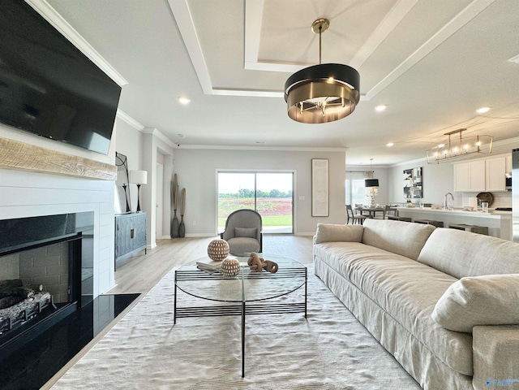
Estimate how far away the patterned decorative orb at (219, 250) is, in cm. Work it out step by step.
Edge pixels: (218, 239), (218, 261)
Actual size: about 22.8 cm
Size in pixels = 261 - 239 = 22 px
Focal length: about 240 px
Depth = focal length * actual size / size in pixels = 240 * 22.8 / 22 = 248.7 cm
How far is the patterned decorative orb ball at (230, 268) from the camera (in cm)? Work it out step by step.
Edge pixels: (230, 257), (230, 277)
Actual size: about 17.7 cm
Size in pixels = 277 - 257 = 20 px
Depth = focal length * actual size / size in pixels = 240 * 17.7 / 20 = 212.4 cm
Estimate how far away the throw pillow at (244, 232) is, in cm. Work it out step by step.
Edge pixels: (234, 232), (257, 233)
Actual size: about 36.3 cm
Size in pixels = sqrt((257 - 234)^2 + (233 - 232)^2) = 23 px
Depth = focal length * actual size / size in pixels = 240 * 36.3 / 23 = 378.8 cm
